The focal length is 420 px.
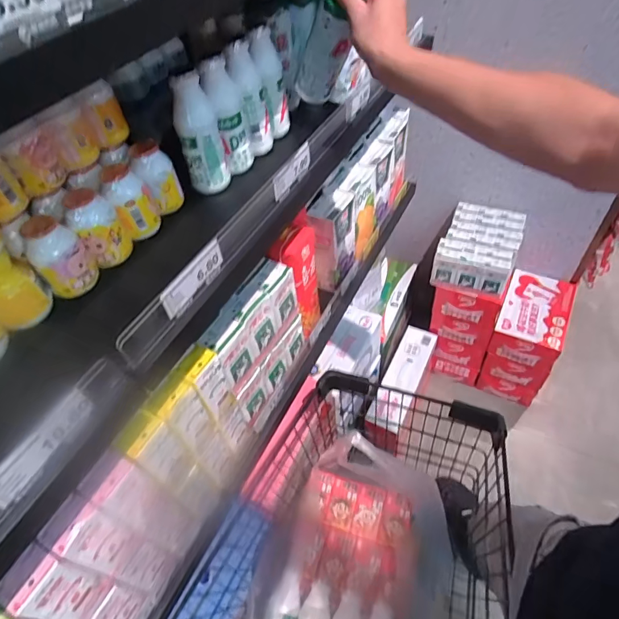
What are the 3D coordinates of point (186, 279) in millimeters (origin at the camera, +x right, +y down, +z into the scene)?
(-123, -30, 419)

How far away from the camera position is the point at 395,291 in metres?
1.38

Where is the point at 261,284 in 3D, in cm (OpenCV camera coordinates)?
(-7.5, -3.9, 65.7)

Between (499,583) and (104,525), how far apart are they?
0.50 m

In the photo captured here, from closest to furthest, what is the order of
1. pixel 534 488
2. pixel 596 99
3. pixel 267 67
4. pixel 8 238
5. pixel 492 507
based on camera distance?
1. pixel 596 99
2. pixel 8 238
3. pixel 267 67
4. pixel 492 507
5. pixel 534 488

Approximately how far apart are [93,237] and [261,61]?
0.32 meters

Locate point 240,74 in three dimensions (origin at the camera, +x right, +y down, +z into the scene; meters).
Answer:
(-0.088, -0.297, 0.533)

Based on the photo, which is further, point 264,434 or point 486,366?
point 486,366

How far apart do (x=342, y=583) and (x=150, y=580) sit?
0.33 meters

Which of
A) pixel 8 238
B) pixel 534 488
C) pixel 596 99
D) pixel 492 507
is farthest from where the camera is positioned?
pixel 534 488

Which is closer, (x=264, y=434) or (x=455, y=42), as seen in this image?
(x=264, y=434)

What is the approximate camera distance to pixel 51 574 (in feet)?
1.28

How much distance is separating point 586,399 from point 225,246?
4.877ft

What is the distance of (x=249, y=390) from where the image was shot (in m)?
0.67

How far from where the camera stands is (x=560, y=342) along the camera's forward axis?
1206mm

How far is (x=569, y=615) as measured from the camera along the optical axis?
313 millimetres

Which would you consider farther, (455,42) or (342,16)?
(455,42)

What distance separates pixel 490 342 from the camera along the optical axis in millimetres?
1309

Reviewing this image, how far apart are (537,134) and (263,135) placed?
360 millimetres

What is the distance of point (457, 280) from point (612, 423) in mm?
765

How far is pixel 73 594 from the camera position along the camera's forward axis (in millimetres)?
423

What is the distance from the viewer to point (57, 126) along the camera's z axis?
1.397ft

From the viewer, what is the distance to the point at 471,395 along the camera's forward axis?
4.989 feet
